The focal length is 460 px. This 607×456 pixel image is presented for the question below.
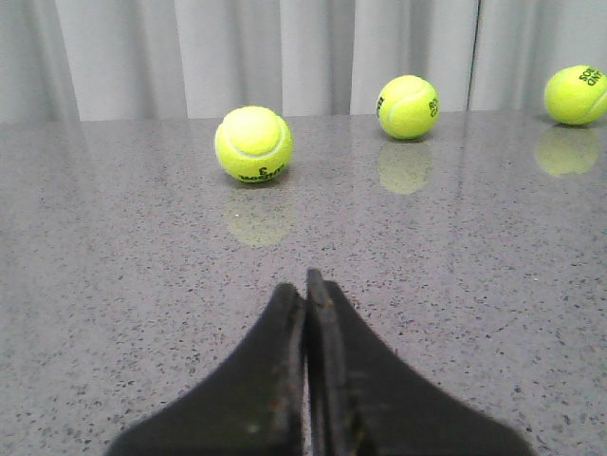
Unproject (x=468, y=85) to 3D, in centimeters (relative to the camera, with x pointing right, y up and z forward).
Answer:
(22.1, 16.5, 63.2)

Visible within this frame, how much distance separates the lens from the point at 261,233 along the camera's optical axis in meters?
0.34

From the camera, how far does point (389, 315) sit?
0.25 metres

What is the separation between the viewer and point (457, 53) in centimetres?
61.4

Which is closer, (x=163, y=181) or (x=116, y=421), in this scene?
(x=116, y=421)

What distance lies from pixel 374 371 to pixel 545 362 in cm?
17.4

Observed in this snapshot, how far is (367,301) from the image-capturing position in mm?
260

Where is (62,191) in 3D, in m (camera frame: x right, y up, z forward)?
(-0.230, 0.015, 0.444)

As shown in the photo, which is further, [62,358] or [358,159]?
[358,159]

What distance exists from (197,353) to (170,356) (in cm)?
1.3

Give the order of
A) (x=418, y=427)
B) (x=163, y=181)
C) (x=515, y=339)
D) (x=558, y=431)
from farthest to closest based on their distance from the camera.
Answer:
1. (x=163, y=181)
2. (x=515, y=339)
3. (x=558, y=431)
4. (x=418, y=427)

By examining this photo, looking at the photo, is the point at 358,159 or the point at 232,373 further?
the point at 358,159

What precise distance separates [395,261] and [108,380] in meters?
0.17

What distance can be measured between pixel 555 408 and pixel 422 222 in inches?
6.76

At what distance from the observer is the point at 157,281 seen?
11.43 inches

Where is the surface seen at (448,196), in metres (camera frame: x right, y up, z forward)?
(0.119, 0.009, 0.387)

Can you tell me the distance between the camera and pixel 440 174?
0.43 meters

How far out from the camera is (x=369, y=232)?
1.102 ft

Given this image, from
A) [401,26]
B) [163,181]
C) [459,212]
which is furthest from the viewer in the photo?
[401,26]

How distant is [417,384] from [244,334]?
0.576 ft

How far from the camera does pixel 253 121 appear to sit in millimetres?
405

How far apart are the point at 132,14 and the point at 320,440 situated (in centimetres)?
66.1

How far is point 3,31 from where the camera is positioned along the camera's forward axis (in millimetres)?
645
